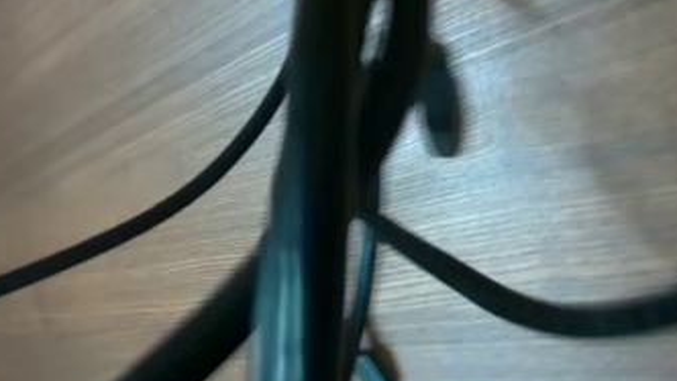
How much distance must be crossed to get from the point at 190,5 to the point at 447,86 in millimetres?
164

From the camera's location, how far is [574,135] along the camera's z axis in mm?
249

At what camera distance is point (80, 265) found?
473mm

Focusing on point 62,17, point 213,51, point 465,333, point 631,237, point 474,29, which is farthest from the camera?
point 62,17

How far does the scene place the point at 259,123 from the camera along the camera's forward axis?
347 mm

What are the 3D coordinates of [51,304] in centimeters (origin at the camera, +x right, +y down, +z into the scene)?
(-21.6, 8.6, 50.6)

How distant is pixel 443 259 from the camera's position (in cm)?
29.3

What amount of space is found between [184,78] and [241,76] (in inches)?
1.79

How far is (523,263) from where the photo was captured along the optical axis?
0.270m

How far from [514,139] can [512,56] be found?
3.3cm

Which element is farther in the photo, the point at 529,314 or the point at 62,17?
the point at 62,17

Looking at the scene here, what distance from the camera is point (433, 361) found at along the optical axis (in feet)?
1.000

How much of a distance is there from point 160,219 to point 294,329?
0.363m

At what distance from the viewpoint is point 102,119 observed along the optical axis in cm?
43.1

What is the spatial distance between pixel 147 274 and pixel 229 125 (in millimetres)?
126

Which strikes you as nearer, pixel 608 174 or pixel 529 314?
pixel 608 174

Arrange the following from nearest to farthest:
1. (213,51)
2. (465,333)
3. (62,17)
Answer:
1. (465,333)
2. (213,51)
3. (62,17)

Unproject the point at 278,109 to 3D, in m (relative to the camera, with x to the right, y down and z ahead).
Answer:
(-0.030, -0.041, 0.338)

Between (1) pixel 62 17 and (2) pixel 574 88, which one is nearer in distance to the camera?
(2) pixel 574 88

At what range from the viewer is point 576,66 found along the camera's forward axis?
0.801 feet

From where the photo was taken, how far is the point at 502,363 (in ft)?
0.927

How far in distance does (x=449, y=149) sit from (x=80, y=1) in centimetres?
27.6

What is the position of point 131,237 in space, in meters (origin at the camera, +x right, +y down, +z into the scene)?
(-0.133, 0.030, 0.430)
